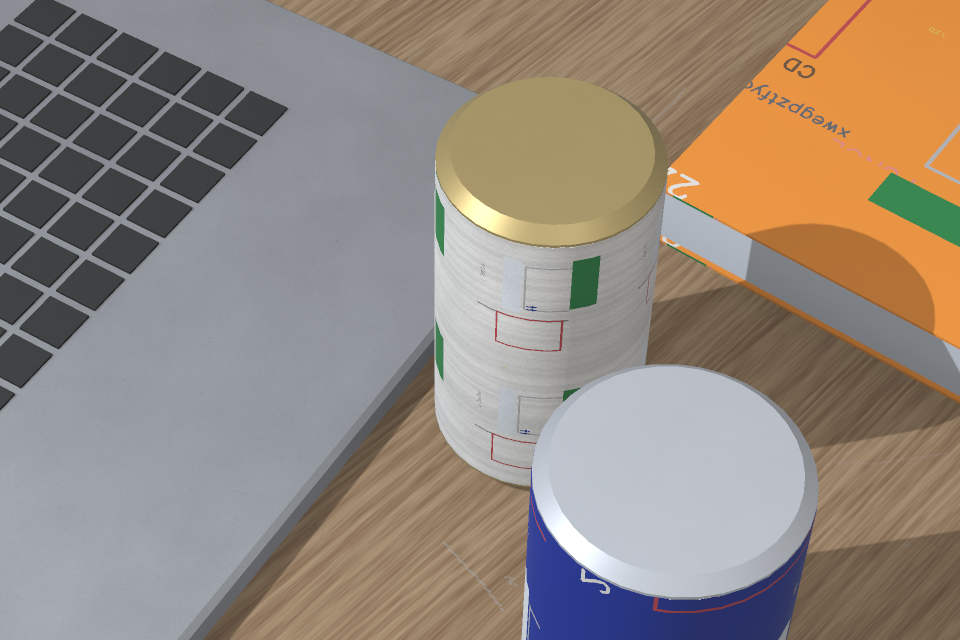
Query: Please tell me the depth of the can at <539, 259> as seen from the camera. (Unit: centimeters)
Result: 60.8 centimetres
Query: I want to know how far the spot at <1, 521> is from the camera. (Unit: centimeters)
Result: 67.0 centimetres
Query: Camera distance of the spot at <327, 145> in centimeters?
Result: 77.4 centimetres
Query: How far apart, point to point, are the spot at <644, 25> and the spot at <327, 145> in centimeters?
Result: 13.9 centimetres
